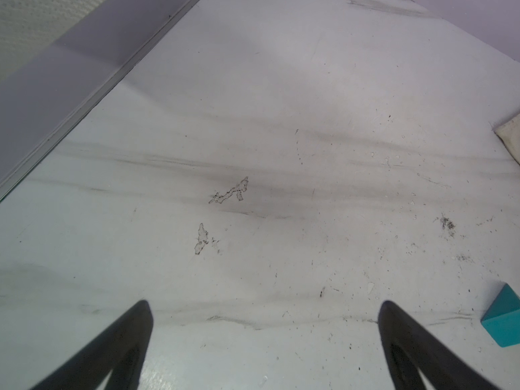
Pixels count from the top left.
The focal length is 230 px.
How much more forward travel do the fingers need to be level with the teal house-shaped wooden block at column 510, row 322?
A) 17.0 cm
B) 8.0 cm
B) 8.0 cm
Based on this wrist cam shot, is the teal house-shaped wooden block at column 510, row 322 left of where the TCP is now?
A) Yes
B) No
B) No
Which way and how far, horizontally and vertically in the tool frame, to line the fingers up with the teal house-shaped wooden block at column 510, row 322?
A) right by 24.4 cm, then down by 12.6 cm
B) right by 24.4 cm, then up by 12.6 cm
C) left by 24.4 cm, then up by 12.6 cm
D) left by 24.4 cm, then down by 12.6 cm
A) right by 24.4 cm, then down by 12.6 cm
